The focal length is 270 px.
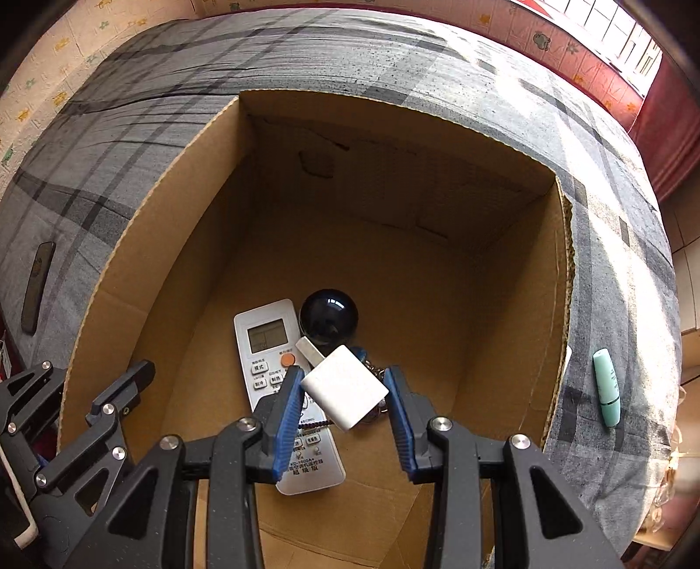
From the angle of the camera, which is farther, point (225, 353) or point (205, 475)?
point (225, 353)

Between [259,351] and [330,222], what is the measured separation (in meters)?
0.121

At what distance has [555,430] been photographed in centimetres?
17.1

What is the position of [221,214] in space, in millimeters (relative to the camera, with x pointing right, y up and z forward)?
(-91, 66, 176)

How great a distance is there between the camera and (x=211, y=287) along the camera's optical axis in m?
0.203

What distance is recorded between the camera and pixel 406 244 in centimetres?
21.8

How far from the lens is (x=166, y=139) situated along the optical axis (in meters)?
0.275

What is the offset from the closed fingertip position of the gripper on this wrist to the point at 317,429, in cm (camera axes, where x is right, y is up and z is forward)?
(-1.8, -4.2, 2.7)

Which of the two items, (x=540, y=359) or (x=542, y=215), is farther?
(x=542, y=215)

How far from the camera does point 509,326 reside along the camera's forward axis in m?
0.142

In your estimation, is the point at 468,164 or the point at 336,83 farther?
the point at 336,83

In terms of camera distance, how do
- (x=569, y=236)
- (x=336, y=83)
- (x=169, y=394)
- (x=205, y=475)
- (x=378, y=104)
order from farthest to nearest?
(x=336, y=83) > (x=169, y=394) > (x=378, y=104) > (x=569, y=236) > (x=205, y=475)

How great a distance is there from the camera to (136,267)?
0.112m

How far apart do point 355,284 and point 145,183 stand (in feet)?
0.999

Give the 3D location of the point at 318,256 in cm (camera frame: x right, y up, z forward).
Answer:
(-2.2, 3.8, 21.4)

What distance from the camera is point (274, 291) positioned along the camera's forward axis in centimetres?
20.6

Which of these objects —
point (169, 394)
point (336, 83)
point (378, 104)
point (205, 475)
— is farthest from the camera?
point (336, 83)

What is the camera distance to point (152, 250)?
0.120 m

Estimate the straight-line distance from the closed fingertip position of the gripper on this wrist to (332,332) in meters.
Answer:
0.039

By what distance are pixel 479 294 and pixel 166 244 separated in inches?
9.04

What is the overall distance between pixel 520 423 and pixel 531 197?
13.4cm

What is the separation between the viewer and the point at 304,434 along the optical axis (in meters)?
0.155

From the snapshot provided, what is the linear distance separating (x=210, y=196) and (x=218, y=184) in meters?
0.010

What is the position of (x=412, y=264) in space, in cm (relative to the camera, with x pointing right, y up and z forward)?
(5.5, 3.2, 21.3)

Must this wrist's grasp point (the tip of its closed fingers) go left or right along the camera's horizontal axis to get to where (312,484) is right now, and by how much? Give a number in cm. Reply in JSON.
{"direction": "left", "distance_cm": 2.2}

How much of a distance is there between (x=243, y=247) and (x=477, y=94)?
42.9 cm

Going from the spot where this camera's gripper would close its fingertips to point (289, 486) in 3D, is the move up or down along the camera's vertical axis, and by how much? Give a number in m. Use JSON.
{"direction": "down", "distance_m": 0.082}
